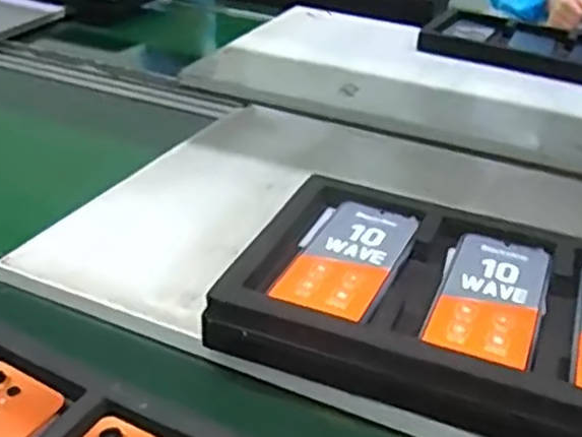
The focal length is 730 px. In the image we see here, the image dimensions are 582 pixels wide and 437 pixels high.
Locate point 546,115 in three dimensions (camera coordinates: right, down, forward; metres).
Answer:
(0.378, -0.152, 1.072)

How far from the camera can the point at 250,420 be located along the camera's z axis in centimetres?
52.9

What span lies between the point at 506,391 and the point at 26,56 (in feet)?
3.340

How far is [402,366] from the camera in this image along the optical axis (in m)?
0.514

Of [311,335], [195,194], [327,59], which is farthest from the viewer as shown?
[327,59]

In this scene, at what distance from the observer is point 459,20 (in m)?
1.357

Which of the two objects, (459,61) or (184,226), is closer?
(184,226)

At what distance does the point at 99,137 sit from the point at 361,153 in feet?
1.781

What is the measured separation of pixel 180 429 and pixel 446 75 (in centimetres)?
82.8

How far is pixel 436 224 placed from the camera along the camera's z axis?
65.3 centimetres

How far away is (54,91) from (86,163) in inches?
5.44

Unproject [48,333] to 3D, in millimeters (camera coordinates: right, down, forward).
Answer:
(-196, 93, 601)

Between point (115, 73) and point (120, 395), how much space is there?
77.1 centimetres

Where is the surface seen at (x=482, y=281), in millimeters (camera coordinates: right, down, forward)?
(155, 50, 589)

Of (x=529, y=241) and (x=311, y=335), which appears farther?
(x=529, y=241)

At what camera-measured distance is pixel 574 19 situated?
4.908ft

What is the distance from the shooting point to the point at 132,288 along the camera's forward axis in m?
0.713

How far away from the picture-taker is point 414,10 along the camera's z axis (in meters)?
1.537

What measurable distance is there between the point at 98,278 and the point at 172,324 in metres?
0.121

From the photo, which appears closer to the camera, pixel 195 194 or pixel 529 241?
pixel 529 241

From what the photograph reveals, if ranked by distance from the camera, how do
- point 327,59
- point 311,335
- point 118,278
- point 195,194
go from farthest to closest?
point 327,59
point 195,194
point 118,278
point 311,335

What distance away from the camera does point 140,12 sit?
54.41 inches

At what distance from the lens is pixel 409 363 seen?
0.513 meters
